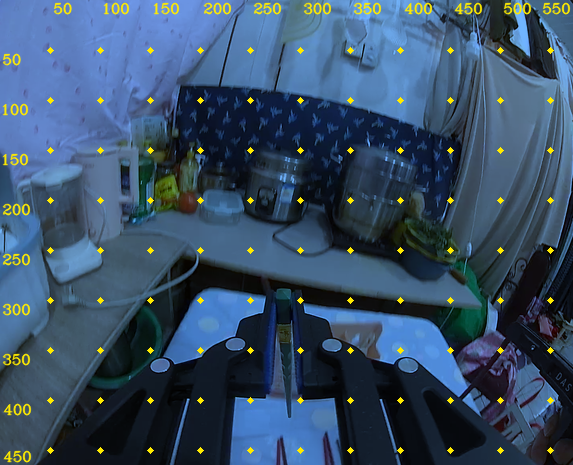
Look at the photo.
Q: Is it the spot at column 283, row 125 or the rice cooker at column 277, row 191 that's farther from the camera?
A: The more distant is the spot at column 283, row 125.
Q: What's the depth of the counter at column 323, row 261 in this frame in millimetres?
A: Close to 773 mm.
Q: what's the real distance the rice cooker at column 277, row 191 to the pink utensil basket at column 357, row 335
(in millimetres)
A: 607 mm
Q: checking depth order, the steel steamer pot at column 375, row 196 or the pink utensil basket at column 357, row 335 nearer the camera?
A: The pink utensil basket is nearer the lens.
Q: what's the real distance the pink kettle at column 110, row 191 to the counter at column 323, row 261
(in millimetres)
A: 664 mm
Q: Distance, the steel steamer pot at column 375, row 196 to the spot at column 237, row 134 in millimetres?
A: Best guess: 710 mm.
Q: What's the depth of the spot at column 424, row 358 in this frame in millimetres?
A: About 485 mm.
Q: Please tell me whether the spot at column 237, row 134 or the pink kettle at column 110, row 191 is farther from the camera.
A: The spot at column 237, row 134 is further away.
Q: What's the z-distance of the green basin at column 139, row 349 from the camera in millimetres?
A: Estimated at 593 mm.
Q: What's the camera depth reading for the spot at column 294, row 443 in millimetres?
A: Estimated at 284 mm.
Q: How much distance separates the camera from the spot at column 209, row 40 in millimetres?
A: About 899 mm from the camera.
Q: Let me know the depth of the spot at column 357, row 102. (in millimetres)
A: Estimated at 1088 mm.
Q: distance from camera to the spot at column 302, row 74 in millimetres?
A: It's about 1042 mm away.
